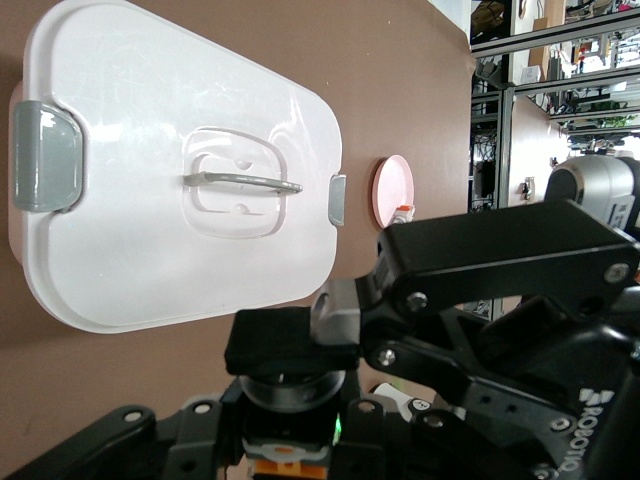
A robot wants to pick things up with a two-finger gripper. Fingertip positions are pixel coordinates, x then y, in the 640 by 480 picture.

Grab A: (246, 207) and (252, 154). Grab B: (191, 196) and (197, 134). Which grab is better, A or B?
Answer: A

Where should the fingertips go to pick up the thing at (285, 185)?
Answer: [[256, 197], [257, 166]]

